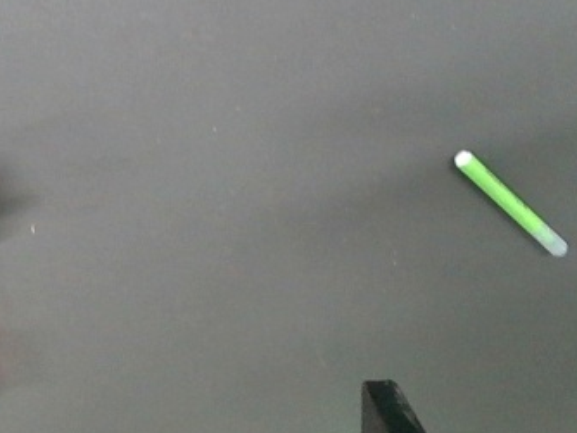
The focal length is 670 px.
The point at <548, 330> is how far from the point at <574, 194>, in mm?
roughly 134mm
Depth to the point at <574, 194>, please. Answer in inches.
roughly 24.0in
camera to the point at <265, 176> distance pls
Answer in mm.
roughly 589mm
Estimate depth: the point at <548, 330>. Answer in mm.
roughly 657mm
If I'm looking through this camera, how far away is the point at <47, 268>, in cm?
roughly 61.0cm
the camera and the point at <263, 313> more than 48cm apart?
yes
